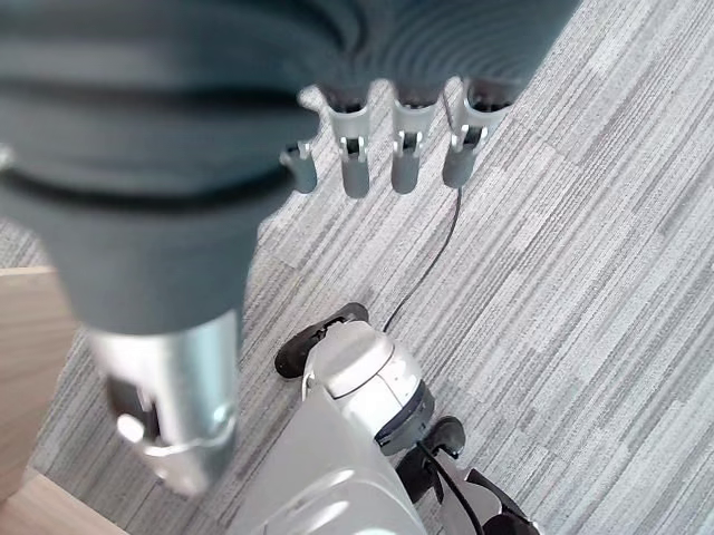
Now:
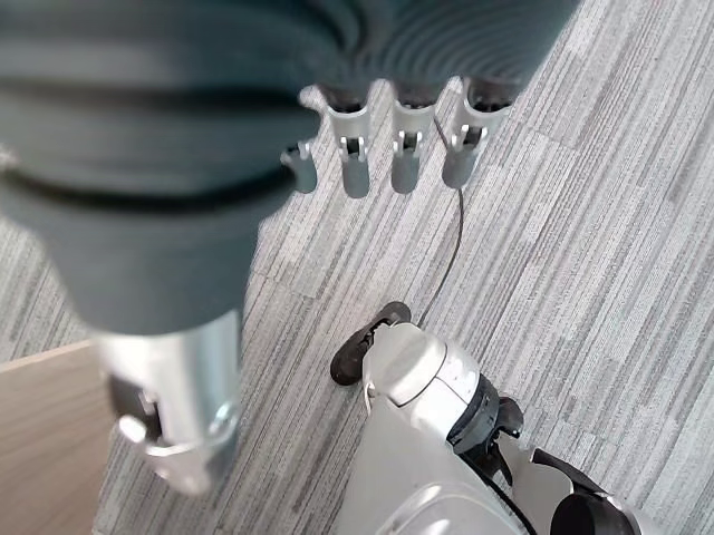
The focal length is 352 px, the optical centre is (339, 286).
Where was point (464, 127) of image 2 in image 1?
on the gripper
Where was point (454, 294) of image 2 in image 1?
[436, 288]
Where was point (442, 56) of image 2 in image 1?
on the gripper
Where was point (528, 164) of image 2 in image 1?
[531, 172]
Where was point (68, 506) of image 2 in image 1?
[5, 436]
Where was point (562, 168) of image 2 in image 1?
[563, 183]
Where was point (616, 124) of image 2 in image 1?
[622, 148]
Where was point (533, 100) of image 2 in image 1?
[547, 110]
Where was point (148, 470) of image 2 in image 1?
[96, 415]
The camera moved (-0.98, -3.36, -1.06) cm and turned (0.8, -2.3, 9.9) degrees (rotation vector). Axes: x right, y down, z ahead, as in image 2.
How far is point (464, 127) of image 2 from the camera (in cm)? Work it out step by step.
In image 1: it moves with the camera, so can't triangulate
Depth by eye ~ 13.8 cm
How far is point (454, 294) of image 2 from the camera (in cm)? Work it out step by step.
In image 1: (436, 288)
Lens distortion: small
Corrected for the turn = (436, 288) rotated by (-0.8, 2.3, -9.9) degrees = (451, 275)
Parallax in y = 275 - 294 = -19 px
Pixels from centre = 275 - 286 = -11 px
Depth = (focal length * move down - pixels from centre * move ahead) / parallax = (352 * (-3.36) - (-11) * (-1.06)) / (-19) = (-1182.72 - 11.66) / (-19) = -1194.38 / (-19) = 62.9 cm
